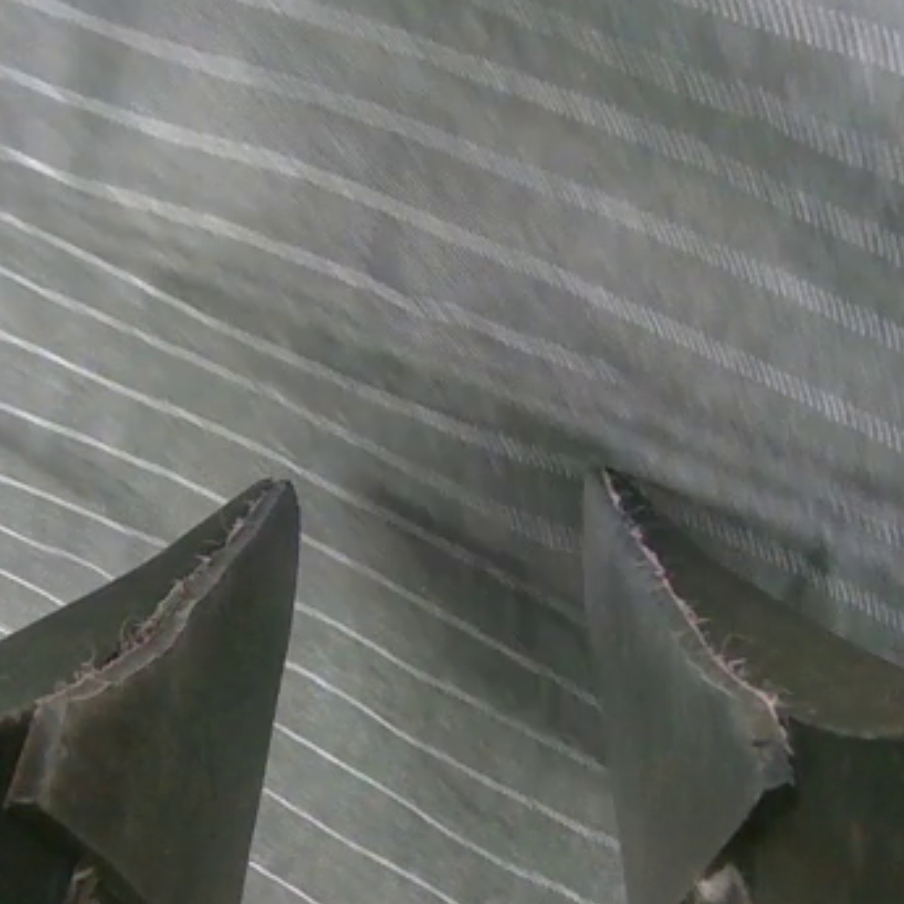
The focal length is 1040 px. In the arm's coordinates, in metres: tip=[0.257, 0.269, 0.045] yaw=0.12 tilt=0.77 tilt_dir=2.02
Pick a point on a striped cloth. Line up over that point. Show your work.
Striped cloth: at (425, 124)
Spot straight below the gripper: (453, 488)
Error right in the picture ≈ -0.003 m
Error up in the picture ≈ 0.054 m
Picture right, in the arm's axes = (cos(yaw), sin(yaw)) = (cos(0.12), sin(0.12)) = (0.993, 0.120)
Picture up, in the arm's axes = (-sin(yaw), cos(yaw)) = (-0.120, 0.993)
Move = error right * picture right + error up * picture up = -0.003 * (0.993, 0.120) + 0.054 * (-0.120, 0.993) = (-0.009, 0.053) m
Goal = tip + move = (0.257, 0.269) + (-0.009, 0.053) = (0.248, 0.322) m
Length of the move = sqrt((-0.009)^2 + 0.053^2) = 0.054 m
Lined up already (within 0.02 m)? 0.054 >= 0.02, so no
